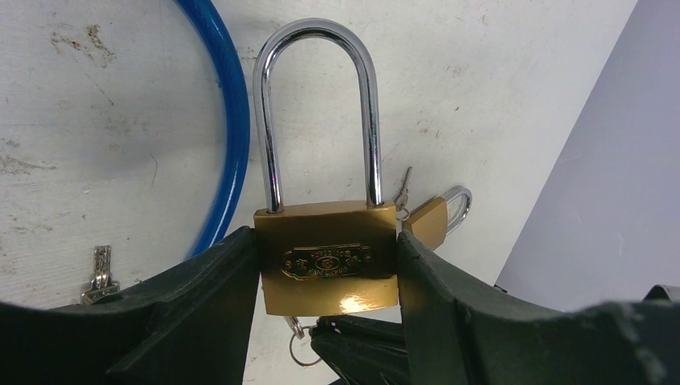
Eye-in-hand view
What's the depth of point (189, 136) in this frame in millimetres? 182 millimeters
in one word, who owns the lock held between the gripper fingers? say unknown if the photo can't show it unknown
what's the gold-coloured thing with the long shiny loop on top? a long-shackle padlock
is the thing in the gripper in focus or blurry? mostly sharp and in focus
Distance of the brass padlock at (327, 260) from the lens in millimetres? 139 millimeters
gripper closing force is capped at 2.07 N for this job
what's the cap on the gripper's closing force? the closing force is capped at 2.07 N.
Relative to the camera, is the white table at (497, 89) nearer than the tall polished steel shackle at (317, 105)? no
